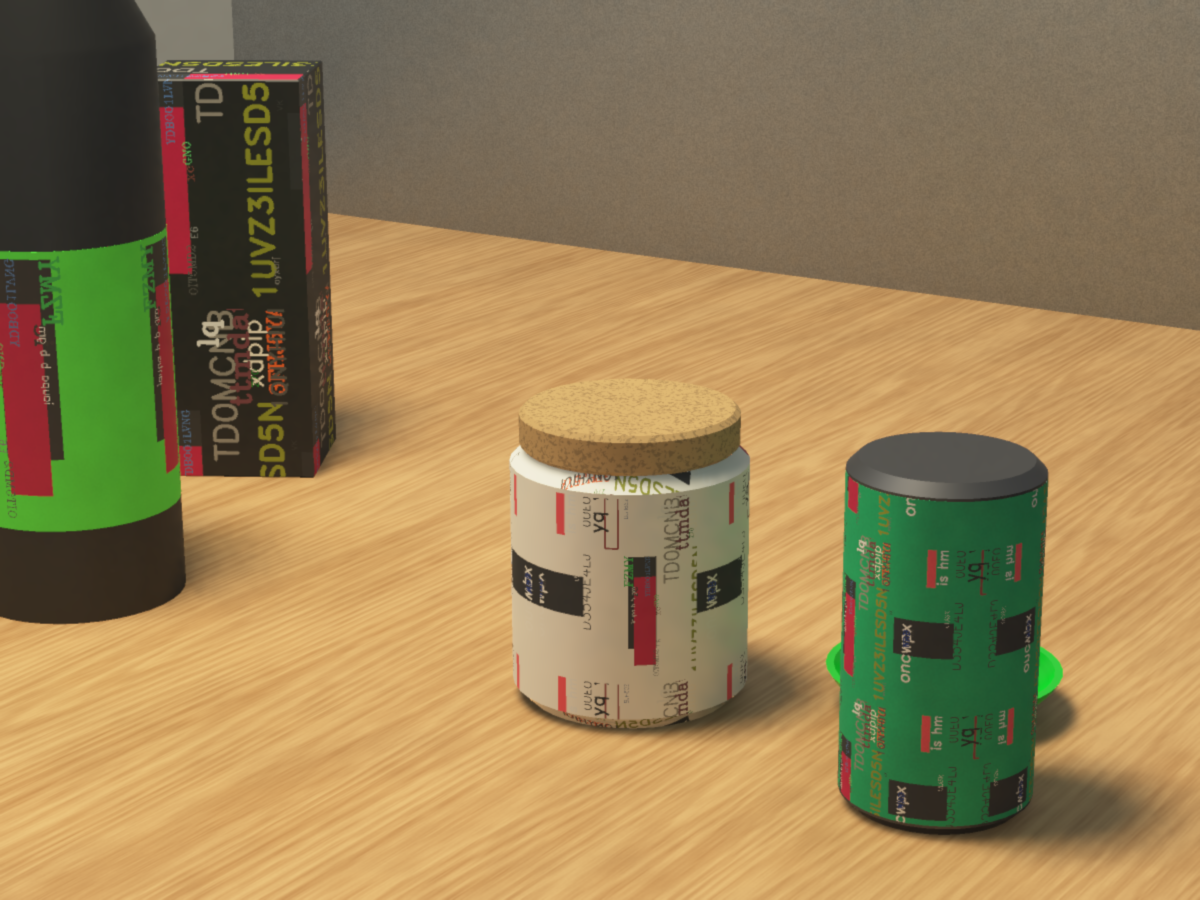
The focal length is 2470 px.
- What's the distance from my viewpoint to the can near 941,630 in mm? Number only.
= 791
- How far away does the jar near 630,552 sit from the point where this was shot in mm? Number only.
= 876
- Which is closest to the camera between the spot at 217,387 and the spot at 134,173?
= spot at 134,173
- depth from camera for the box near 248,265
Use mm. Number only.
= 1168
